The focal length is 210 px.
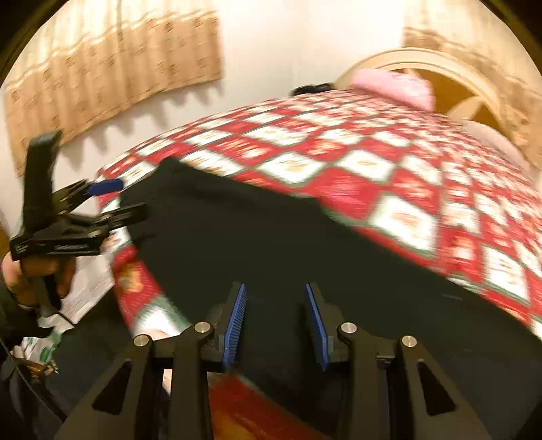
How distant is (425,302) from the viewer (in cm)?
13.8

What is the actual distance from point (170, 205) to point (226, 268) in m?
0.139

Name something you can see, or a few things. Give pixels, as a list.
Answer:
- pants (271, 237)

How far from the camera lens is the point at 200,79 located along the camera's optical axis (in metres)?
1.078

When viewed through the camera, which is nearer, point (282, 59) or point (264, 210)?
point (264, 210)

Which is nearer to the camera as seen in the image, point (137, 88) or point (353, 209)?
point (353, 209)

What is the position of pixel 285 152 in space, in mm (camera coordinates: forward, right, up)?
(363, 20, 146)

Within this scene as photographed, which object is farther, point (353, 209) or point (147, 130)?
point (147, 130)

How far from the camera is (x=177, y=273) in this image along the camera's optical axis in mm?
181

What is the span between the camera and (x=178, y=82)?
99.0cm

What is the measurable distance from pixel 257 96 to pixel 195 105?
581 millimetres

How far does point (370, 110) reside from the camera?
0.686 meters

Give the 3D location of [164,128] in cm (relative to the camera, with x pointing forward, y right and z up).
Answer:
(111.0, -71.8, 68.7)

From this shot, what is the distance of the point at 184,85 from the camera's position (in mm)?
1033

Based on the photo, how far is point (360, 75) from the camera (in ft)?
3.499

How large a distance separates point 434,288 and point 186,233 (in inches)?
10.21

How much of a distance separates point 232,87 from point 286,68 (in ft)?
2.160

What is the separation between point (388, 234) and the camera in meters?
0.215
